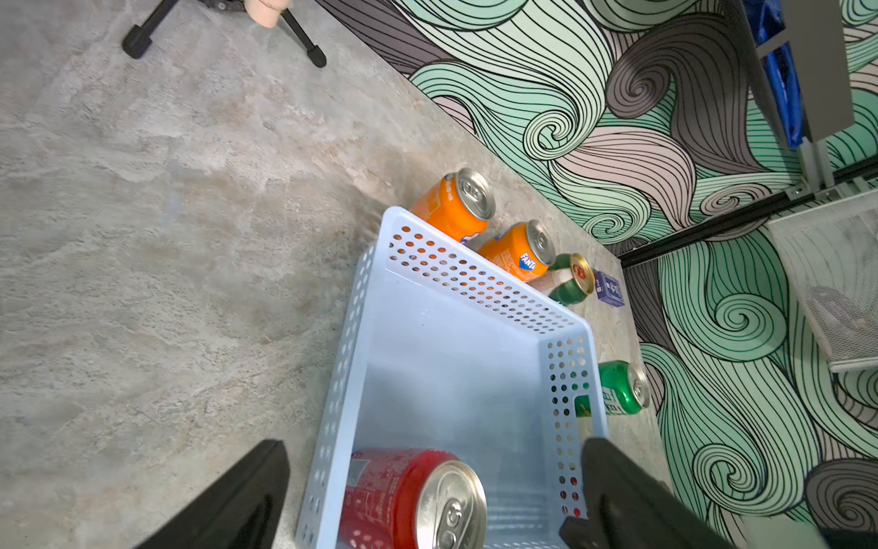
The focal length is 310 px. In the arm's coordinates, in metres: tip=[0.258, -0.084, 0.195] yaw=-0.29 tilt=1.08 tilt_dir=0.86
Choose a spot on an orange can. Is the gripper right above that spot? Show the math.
Orange can: at (455, 207)
Spot straight below the gripper: (279, 450)
Offset right in the picture ≈ 0.091 m
Offset up in the picture ≈ 0.190 m
Picture right, in the arm's axes = (cos(yaw), sin(yaw)) = (cos(-0.29), sin(-0.29)) = (0.958, -0.286)
Picture up, in the arm's axes = (-sin(yaw), cos(yaw)) = (0.286, 0.958)
Move = offset right * picture right + offset up * picture up = 0.091 * (0.958, -0.286) + 0.190 * (0.286, 0.958) = (0.142, 0.156) m
New position = tip + move = (0.258, -0.084) + (0.142, 0.156) = (0.400, 0.072) m
Length of the move = sqrt(0.142^2 + 0.156^2) = 0.211 m
Lined up (within 0.02 m)? 0.211 >= 0.02, so no
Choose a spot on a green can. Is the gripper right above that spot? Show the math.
Green can: at (565, 282)
Spot straight below the gripper: (279, 450)
Offset right in the picture ≈ 0.277 m
Offset up in the picture ≈ 0.171 m
Picture right, in the arm's axes = (cos(yaw), sin(yaw)) = (cos(-0.29), sin(-0.29)) = (0.958, -0.286)
Picture up, in the arm's axes = (-sin(yaw), cos(yaw)) = (0.286, 0.958)
Move = offset right * picture right + offset up * picture up = 0.277 * (0.958, -0.286) + 0.171 * (0.286, 0.958) = (0.314, 0.085) m
New position = tip + move = (0.258, -0.084) + (0.314, 0.085) = (0.572, 0.001) m
Length of the move = sqrt(0.314^2 + 0.085^2) = 0.325 m
Lined up (within 0.02 m)? 0.325 >= 0.02, so no
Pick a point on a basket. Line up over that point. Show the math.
Basket: at (464, 357)
Spot straight below the gripper: (279, 450)
Offset right in the picture ≈ 0.191 m
Offset up in the picture ≈ 0.091 m
Picture right, in the arm's axes = (cos(yaw), sin(yaw)) = (cos(-0.29), sin(-0.29)) = (0.958, -0.286)
Picture up, in the arm's axes = (-sin(yaw), cos(yaw)) = (0.286, 0.958)
Move = offset right * picture right + offset up * picture up = 0.191 * (0.958, -0.286) + 0.091 * (0.286, 0.958) = (0.209, 0.033) m
New position = tip + move = (0.258, -0.084) + (0.209, 0.033) = (0.467, -0.051) m
Length of the move = sqrt(0.209^2 + 0.033^2) = 0.212 m
Lined up before the move (within 0.02 m)? 0.212 >= 0.02, so no
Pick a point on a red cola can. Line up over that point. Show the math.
Red cola can: at (413, 492)
Spot straight below the gripper: (279, 450)
Offset right in the picture ≈ 0.050 m
Offset up in the picture ≈ -0.020 m
Picture right, in the arm's axes = (cos(yaw), sin(yaw)) = (cos(-0.29), sin(-0.29)) = (0.958, -0.286)
Picture up, in the arm's axes = (-sin(yaw), cos(yaw)) = (0.286, 0.958)
Move = offset right * picture right + offset up * picture up = 0.050 * (0.958, -0.286) + (-0.020) * (0.286, 0.958) = (0.042, -0.033) m
New position = tip + move = (0.258, -0.084) + (0.042, -0.033) = (0.300, -0.117) m
Length of the move = sqrt(0.042^2 + (-0.033)^2) = 0.053 m
Lined up before the move (within 0.02 m)? 0.053 >= 0.02, so no
